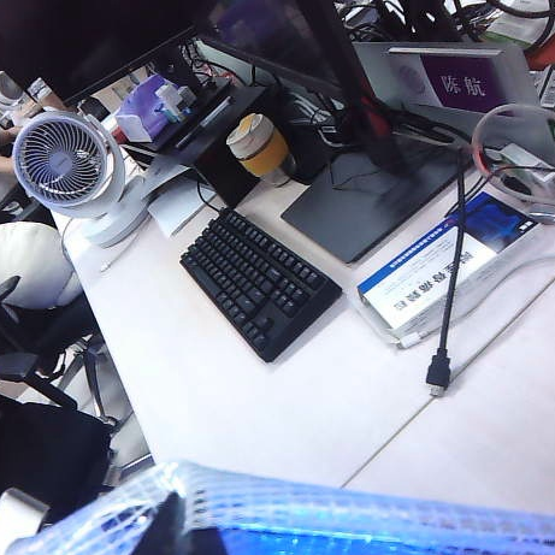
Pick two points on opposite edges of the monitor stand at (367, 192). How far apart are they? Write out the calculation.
True size ~ 20.9 cm
Endpoints: (313, 239), (424, 144)
Size in pixels = sqrt((424 - 313)**2 + (239 - 144)**2) = 146 px
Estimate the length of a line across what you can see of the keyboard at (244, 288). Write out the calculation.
True size ~ 13.3 cm
Endpoints: (222, 311), (286, 247)
Size in pixels = sqrt((286 - 222)**2 + (311 - 247)**2) = 91 px
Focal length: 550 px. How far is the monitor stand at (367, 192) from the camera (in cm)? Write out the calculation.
Distance from the camera = focal length * true size / size in pixels = 550 * 20.9 / 146 = 78.7 cm
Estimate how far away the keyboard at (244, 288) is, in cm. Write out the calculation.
Distance from the camera = focal length * true size / size in pixels = 550 * 13.3 / 91 = 80.4 cm
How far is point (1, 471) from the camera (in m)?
1.51
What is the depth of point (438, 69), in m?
0.66
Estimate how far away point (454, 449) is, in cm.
49.2
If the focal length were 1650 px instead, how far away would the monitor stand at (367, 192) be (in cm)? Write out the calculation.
Distance from the camera = focal length * true size / size in pixels = 1650 * 20.9 / 146 = 236.2 cm
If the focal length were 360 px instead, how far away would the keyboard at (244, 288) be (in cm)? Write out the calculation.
Distance from the camera = focal length * true size / size in pixels = 360 * 13.3 / 91 = 52.6 cm
